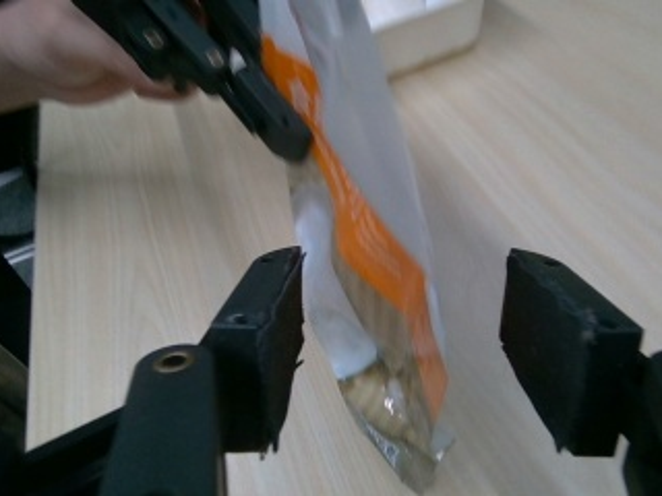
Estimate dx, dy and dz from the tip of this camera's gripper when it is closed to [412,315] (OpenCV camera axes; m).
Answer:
(0.011, 0.016, 0.037)

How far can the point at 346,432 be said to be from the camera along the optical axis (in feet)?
0.69

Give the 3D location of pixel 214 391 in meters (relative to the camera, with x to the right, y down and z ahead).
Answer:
(-0.016, 0.020, 0.062)

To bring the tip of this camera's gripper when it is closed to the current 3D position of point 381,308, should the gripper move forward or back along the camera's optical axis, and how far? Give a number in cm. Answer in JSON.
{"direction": "forward", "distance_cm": 4.1}

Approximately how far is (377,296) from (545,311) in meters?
0.07

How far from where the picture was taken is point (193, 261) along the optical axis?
295 millimetres

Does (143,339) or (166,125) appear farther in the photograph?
(166,125)

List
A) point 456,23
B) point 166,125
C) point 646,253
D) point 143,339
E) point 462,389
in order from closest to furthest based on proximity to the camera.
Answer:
point 462,389
point 646,253
point 143,339
point 456,23
point 166,125

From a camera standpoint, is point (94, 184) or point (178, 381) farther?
point (94, 184)

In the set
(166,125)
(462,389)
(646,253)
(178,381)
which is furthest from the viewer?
(166,125)

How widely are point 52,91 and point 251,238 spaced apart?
0.14 metres

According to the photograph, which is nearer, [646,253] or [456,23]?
[646,253]

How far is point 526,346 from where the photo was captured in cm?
9.0

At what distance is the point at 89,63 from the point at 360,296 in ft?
0.58

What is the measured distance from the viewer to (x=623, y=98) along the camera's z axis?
0.30 metres

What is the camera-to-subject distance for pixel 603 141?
11.22 inches

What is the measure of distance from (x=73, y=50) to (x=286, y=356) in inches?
8.13

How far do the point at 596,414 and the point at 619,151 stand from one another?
0.27 meters

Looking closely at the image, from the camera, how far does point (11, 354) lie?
0.36m

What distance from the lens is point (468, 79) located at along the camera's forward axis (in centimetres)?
35.1

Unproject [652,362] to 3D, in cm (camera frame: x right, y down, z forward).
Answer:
(4.9, 1.7, 6.5)

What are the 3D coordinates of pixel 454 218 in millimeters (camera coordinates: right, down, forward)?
(76, -18, 273)

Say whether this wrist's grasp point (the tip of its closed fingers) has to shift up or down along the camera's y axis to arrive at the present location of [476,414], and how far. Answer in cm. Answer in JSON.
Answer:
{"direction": "down", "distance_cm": 7.1}

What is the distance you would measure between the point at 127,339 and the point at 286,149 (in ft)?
0.54

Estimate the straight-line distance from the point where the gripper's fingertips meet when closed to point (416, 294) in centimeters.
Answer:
4.0

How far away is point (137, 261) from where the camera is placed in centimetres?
30.5

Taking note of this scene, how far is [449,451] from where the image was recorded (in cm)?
19.8
